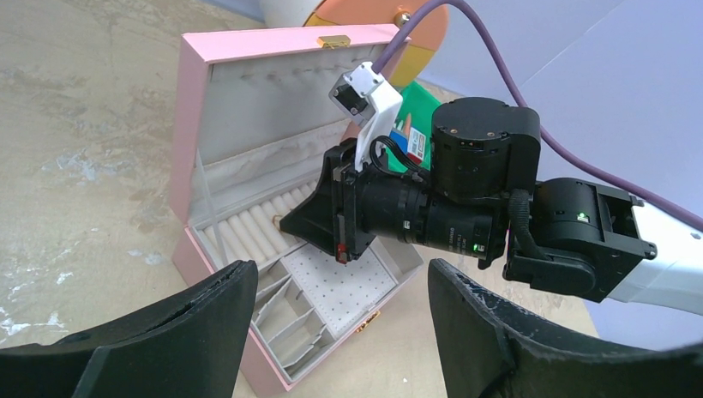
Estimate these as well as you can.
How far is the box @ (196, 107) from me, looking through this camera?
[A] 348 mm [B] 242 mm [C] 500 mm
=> B
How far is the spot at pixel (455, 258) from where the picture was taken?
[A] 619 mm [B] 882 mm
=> A
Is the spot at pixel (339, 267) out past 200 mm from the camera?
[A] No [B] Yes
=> B
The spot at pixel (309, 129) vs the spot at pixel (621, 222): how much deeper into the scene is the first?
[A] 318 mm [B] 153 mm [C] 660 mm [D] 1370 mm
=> B
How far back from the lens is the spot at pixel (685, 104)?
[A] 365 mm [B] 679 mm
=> B
